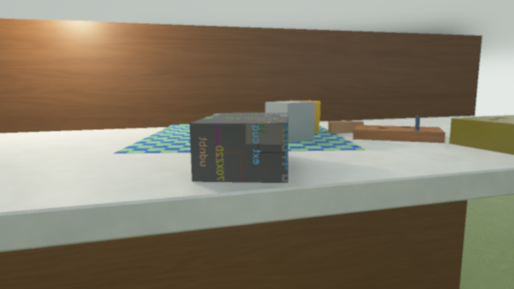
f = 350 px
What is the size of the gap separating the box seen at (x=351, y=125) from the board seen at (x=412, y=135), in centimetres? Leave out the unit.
0.6
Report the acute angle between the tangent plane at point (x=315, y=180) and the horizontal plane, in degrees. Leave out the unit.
0
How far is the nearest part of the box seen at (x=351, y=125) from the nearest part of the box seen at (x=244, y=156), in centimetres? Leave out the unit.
22.3
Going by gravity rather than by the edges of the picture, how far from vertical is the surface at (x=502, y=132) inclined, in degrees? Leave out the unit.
0
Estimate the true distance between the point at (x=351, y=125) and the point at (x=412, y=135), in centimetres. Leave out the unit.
12.5
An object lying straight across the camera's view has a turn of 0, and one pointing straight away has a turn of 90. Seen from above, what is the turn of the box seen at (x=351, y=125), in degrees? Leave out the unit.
9
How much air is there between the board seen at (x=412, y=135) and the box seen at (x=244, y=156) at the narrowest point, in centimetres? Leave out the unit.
17.7
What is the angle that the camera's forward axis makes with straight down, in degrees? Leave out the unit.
81
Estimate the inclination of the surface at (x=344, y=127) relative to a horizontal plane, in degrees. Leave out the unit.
90
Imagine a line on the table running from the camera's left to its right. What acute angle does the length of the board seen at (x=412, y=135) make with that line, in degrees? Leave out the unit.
21
